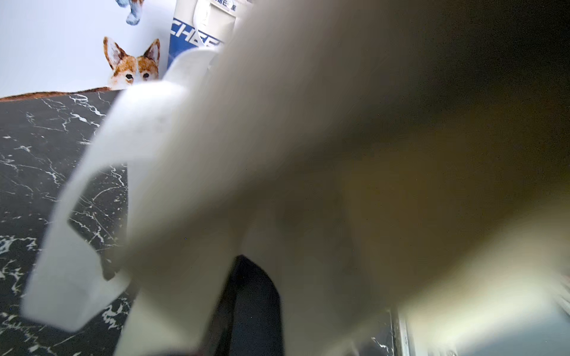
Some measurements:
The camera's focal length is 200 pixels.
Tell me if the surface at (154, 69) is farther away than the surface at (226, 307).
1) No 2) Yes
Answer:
2)
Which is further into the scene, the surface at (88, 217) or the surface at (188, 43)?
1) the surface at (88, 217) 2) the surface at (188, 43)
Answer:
2)
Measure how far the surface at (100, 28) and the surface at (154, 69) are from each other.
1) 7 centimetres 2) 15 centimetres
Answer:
2)
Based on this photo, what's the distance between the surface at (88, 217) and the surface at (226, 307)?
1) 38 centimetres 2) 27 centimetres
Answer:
2)
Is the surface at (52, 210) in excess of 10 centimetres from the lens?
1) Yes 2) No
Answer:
1)
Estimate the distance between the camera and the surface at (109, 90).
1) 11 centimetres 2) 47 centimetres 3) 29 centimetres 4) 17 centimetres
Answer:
2)
